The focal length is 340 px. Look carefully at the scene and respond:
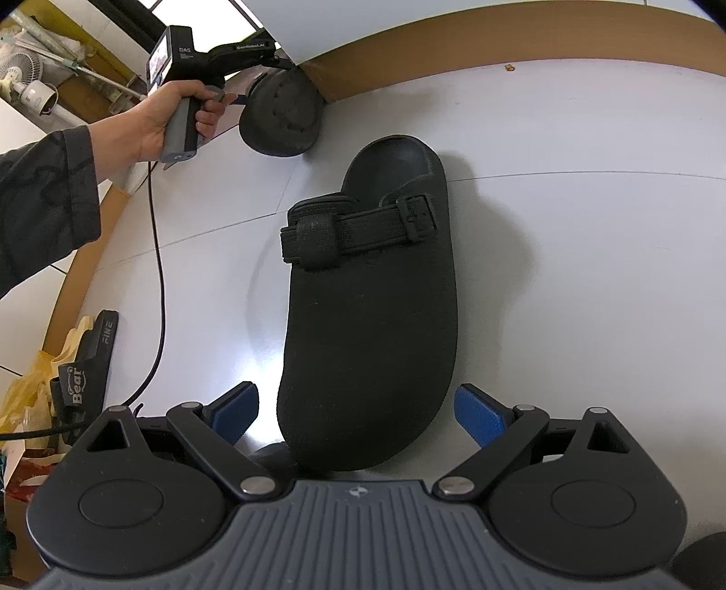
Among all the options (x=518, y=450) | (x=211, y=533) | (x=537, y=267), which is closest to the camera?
(x=211, y=533)

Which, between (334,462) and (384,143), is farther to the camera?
(384,143)

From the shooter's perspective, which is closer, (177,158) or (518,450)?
(518,450)

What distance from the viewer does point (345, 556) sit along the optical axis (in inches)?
1.63

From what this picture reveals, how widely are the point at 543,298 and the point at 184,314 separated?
16.98 inches

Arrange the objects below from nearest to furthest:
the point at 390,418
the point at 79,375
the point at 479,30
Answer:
the point at 390,418, the point at 479,30, the point at 79,375

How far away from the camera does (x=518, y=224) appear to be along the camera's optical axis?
243 millimetres

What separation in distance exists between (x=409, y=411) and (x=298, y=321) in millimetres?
92

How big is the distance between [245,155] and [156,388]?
1.394 ft

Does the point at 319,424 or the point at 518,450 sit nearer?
the point at 518,450

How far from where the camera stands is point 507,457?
65 mm

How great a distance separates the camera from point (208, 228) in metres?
0.489

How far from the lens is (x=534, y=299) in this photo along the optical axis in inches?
8.47

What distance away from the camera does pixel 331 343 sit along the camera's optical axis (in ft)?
0.657

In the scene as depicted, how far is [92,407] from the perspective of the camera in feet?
1.512

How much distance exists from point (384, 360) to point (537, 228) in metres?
0.161

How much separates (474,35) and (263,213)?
14.55 inches

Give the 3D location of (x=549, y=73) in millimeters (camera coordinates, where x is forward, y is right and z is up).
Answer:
(290, 228, 286)

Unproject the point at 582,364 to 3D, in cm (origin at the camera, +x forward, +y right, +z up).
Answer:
(18.2, 14.2, -3.7)

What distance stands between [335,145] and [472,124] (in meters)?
0.186

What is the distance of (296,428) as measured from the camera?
7.85 inches

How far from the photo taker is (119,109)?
0.863 meters

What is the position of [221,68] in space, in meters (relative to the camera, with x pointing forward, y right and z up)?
(0.289, -0.163, 0.274)
